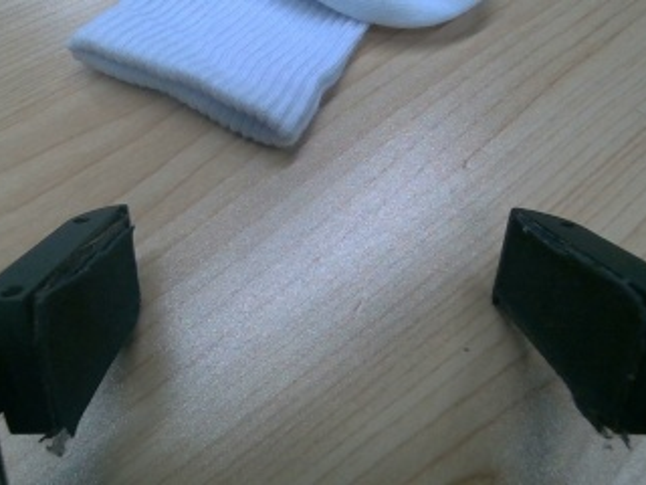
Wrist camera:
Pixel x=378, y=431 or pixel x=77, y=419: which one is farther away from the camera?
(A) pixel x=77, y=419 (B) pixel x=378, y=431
B
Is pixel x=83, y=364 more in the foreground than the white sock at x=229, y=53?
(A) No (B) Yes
B
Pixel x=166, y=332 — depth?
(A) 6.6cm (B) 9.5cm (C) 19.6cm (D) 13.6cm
B
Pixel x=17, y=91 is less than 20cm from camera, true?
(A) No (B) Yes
B
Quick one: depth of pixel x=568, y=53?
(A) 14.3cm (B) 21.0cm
A
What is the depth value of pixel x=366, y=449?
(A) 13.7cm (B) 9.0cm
B
